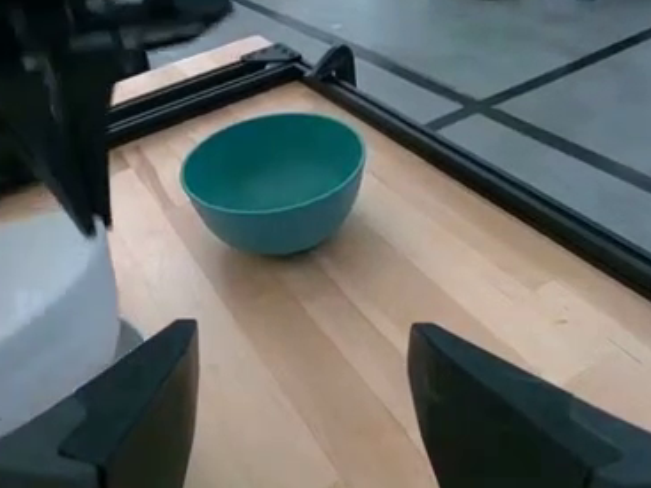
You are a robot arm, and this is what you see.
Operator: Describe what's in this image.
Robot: A wrist camera view of a teal bowl on a light wood table with black rails along its edges, a white rounded object at the left by another dark gripper, and two black gripper fingers in the foreground.
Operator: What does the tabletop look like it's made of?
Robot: It looks like light-coloured wood, with visible planks and grain.
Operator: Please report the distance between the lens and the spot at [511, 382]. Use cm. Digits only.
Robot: 8.3
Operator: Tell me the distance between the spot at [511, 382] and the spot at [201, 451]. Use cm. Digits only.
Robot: 29.7
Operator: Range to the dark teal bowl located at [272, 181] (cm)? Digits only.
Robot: 53.3
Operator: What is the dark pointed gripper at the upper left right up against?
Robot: A white rounded object
